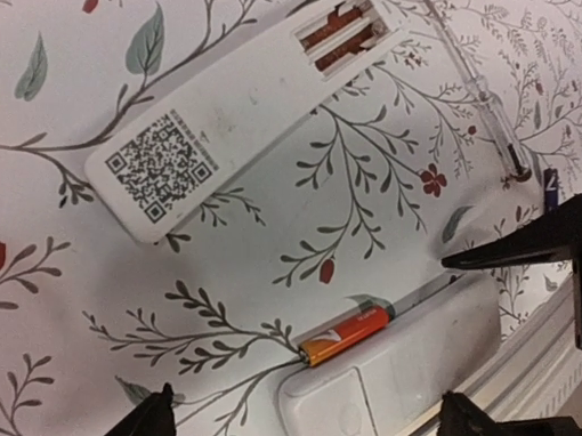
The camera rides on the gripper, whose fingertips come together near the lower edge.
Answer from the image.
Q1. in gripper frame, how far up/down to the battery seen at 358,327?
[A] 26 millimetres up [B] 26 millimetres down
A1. [B]

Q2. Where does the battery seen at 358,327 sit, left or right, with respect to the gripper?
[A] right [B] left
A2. [A]

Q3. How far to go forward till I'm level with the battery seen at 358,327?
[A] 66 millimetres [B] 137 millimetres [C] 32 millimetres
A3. [A]

